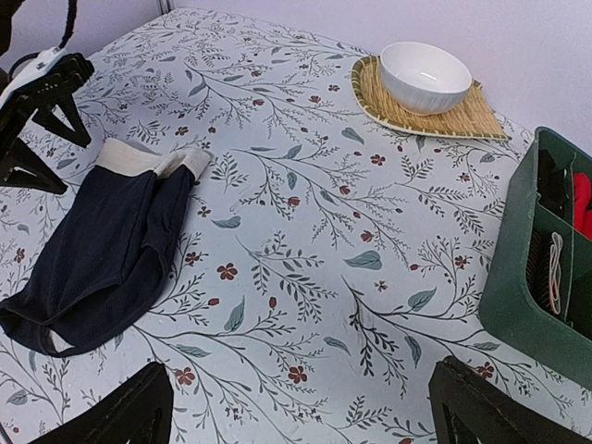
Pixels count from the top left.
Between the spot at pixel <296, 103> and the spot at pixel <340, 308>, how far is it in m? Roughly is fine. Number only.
0.27
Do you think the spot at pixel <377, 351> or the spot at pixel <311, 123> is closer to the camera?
spot at pixel <377, 351>
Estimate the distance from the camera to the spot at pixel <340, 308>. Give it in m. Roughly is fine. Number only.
0.25
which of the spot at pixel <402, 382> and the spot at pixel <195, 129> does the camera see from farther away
spot at pixel <195, 129>
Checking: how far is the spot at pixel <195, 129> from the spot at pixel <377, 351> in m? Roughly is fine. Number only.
0.31
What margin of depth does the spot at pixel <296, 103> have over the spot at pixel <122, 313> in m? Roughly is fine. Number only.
0.16
